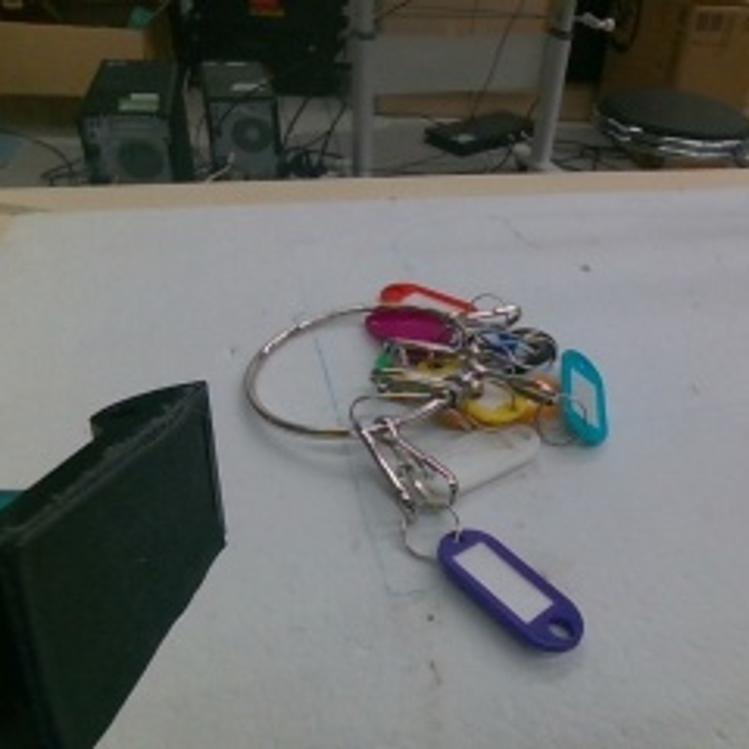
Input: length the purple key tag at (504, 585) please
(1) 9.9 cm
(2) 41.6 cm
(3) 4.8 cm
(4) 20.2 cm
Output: 3
